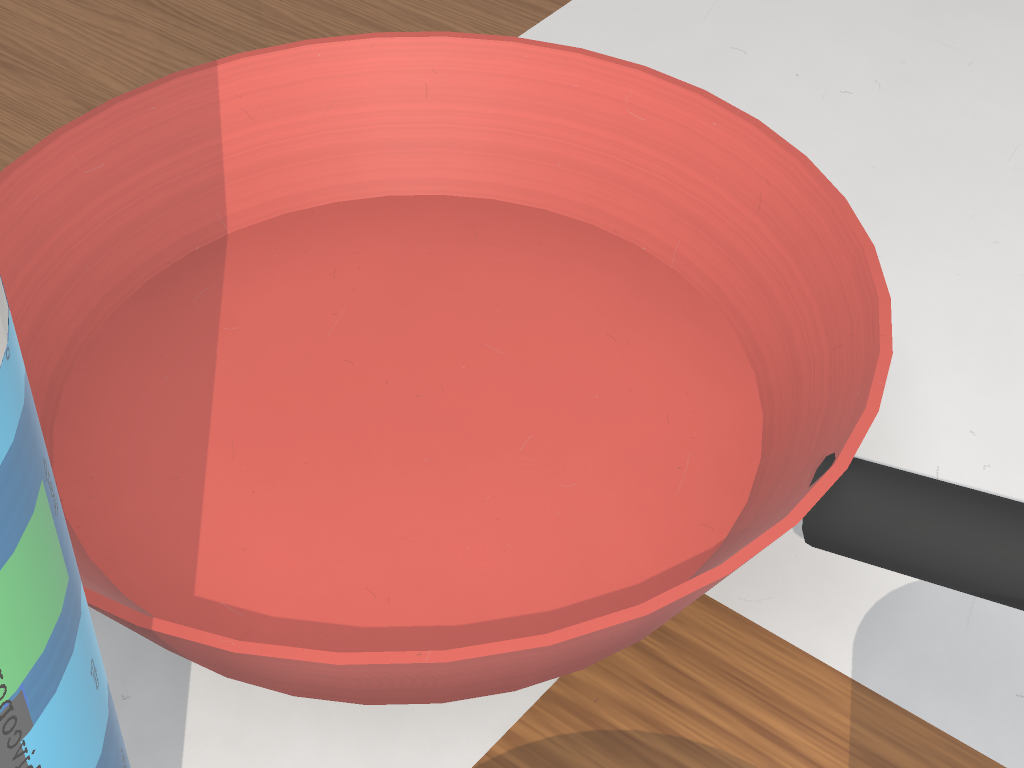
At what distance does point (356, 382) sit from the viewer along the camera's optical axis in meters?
0.444

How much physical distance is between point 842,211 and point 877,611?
10.7cm

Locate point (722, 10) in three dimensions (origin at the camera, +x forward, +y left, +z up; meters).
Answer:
(0.599, -0.076, 0.135)

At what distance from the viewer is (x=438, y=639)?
379 mm

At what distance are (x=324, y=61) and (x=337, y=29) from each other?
1428mm

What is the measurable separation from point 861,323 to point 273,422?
153 millimetres

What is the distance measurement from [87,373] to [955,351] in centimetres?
23.8

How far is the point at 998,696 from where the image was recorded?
373 mm

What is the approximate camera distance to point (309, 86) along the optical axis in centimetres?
49.6

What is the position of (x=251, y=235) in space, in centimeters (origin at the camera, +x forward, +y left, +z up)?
(49.2, 7.7, 4.4)

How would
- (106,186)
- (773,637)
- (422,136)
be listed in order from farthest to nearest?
(422,136) > (106,186) > (773,637)

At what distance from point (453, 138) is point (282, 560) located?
0.163m

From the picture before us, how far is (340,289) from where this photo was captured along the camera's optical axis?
18.62 inches

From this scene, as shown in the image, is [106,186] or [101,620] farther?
[106,186]

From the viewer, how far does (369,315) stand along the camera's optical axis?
464mm

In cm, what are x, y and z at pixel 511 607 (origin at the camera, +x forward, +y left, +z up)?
(38.6, 0.0, -5.2)

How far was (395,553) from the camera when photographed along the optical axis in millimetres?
398

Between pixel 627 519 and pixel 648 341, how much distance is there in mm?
68

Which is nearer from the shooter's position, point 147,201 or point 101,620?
point 101,620

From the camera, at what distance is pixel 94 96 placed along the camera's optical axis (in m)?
1.779

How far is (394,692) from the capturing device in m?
0.355

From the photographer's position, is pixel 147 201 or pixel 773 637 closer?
pixel 773 637

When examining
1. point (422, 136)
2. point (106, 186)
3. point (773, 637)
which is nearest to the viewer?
point (773, 637)
